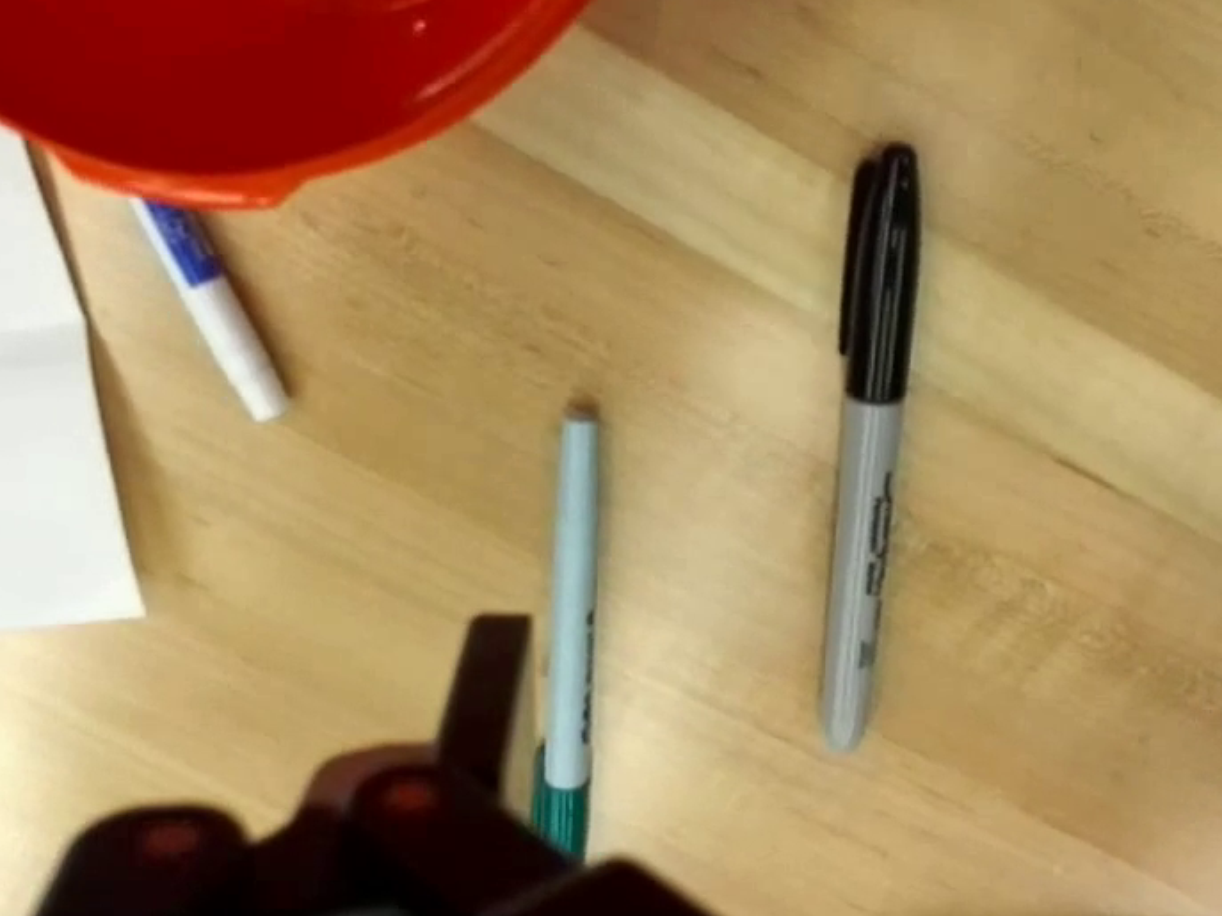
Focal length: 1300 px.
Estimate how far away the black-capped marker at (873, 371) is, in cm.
28.9
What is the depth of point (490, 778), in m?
0.123
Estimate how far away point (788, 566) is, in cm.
29.4
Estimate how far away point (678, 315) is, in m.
0.273
